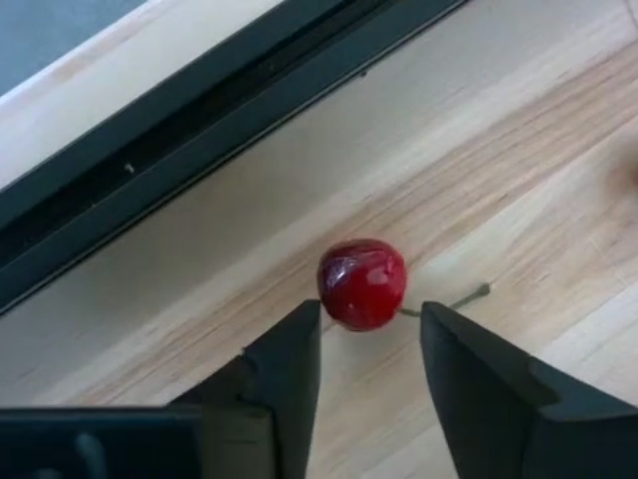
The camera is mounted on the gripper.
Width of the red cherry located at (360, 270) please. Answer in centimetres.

Approx. 2.2cm

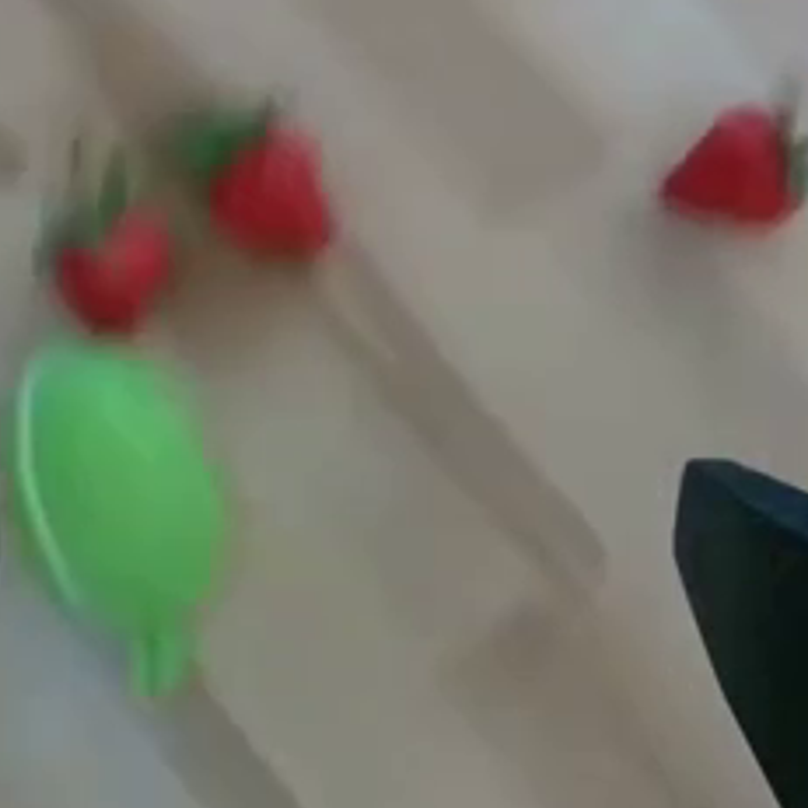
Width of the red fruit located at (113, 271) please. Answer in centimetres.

Approx. 3.1cm

